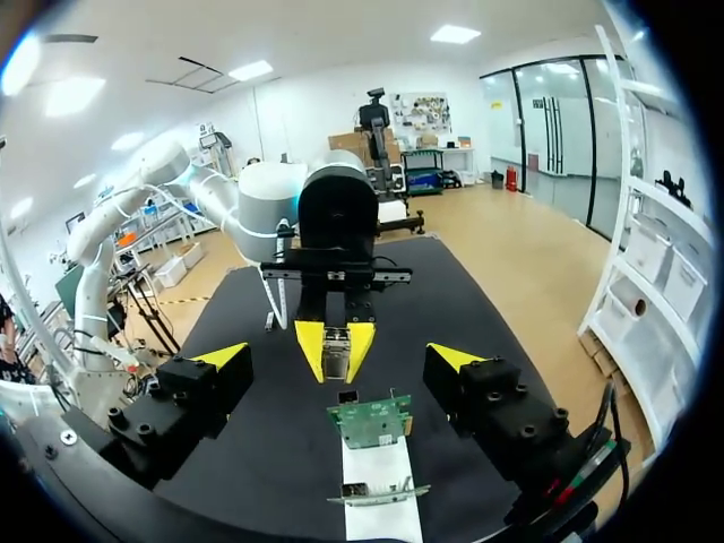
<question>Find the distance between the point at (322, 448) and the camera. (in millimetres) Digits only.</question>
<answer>240</answer>
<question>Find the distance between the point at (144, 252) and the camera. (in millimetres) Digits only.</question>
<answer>4075</answer>
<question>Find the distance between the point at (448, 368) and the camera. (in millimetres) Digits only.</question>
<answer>83</answer>
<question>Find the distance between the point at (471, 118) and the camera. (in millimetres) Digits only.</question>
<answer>3459</answer>
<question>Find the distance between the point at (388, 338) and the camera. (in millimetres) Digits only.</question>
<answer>398</answer>
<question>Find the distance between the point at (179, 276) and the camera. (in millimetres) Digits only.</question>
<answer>2559</answer>
